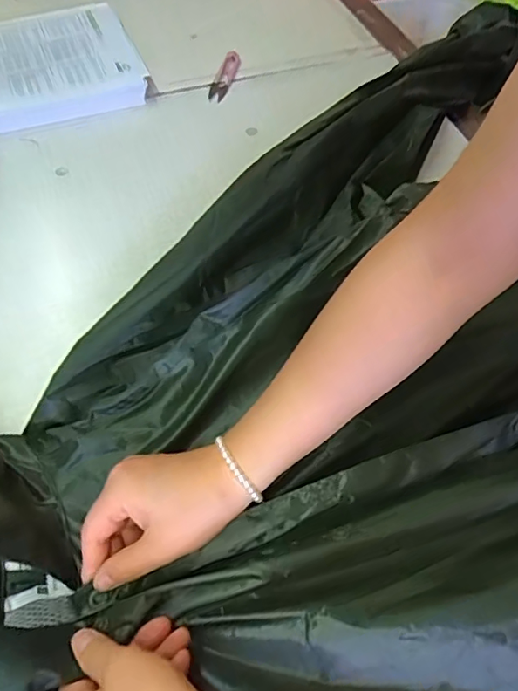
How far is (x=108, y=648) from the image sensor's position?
0.954ft

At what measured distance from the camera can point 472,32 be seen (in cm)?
66.7

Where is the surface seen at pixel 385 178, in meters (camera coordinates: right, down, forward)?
(0.132, -0.173, 0.515)

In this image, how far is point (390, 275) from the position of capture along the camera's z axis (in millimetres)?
322

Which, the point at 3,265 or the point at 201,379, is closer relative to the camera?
the point at 201,379

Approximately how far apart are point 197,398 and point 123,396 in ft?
0.182

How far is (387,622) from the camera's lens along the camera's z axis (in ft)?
1.024

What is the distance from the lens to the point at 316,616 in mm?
319

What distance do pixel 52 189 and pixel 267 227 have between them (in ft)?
0.821

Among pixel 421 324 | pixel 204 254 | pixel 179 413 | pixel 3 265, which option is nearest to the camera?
pixel 421 324

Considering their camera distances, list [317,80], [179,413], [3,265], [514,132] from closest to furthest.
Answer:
1. [514,132]
2. [179,413]
3. [3,265]
4. [317,80]

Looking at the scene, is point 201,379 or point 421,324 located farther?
point 201,379

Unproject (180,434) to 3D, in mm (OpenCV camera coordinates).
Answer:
(-57, 66, 379)

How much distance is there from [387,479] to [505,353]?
0.155m

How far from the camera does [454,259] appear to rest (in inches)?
12.08

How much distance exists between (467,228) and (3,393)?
1.239ft

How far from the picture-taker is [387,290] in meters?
0.322

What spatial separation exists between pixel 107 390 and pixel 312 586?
213 mm

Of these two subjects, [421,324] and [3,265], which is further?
[3,265]

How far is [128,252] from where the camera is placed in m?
0.502

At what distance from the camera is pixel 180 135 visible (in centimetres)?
60.3

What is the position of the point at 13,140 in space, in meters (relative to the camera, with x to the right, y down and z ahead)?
(-0.285, -0.239, 0.599)

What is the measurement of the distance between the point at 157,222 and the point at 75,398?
21.4cm
